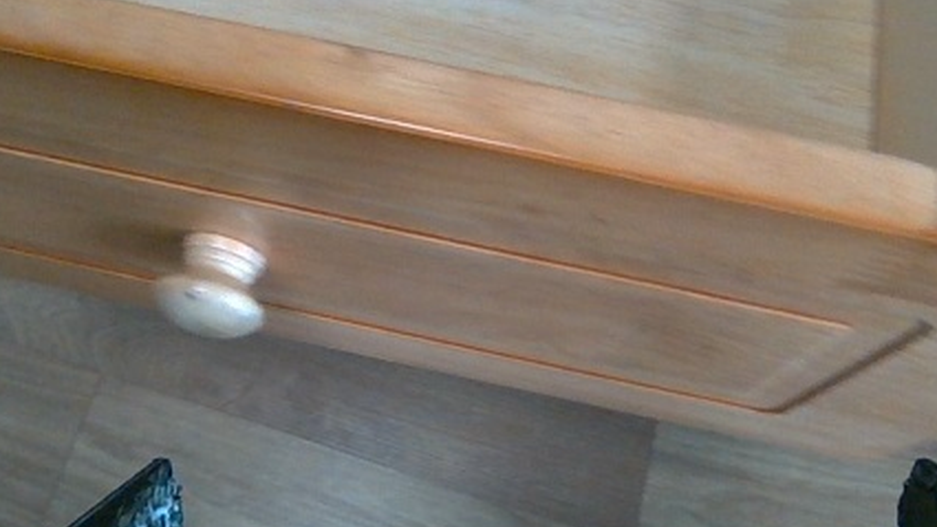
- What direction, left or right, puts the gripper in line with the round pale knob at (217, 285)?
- left
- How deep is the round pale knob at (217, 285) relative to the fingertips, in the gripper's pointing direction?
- 0.094 m
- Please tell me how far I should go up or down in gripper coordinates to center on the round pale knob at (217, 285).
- down: 0.029 m
